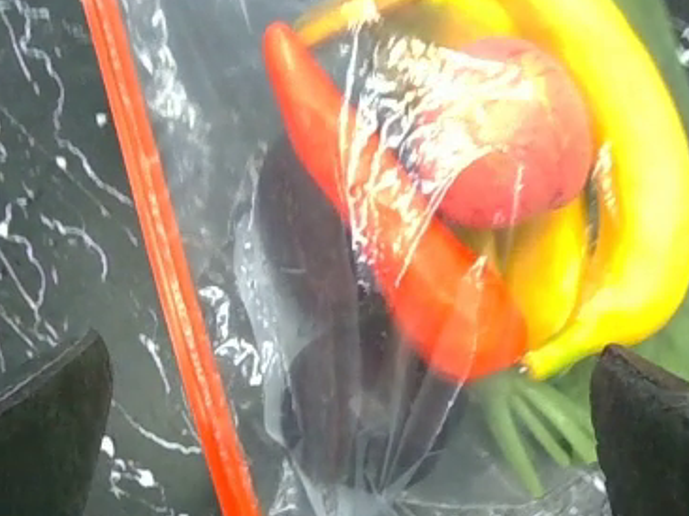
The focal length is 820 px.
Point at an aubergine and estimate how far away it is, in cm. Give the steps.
Location: (368, 405)
Opposite edges: (302, 350), (426, 474)
Size in the image = sqrt((426 - 302)**2 + (474 - 350)**2) = 175 px
Real size ~ 6.4 cm
Distance from the camera = focal length * real size / size in the image = 820 * 6.4 / 175 = 30.0 cm
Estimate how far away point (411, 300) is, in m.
0.284
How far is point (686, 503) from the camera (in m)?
0.104
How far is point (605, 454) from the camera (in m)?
0.138
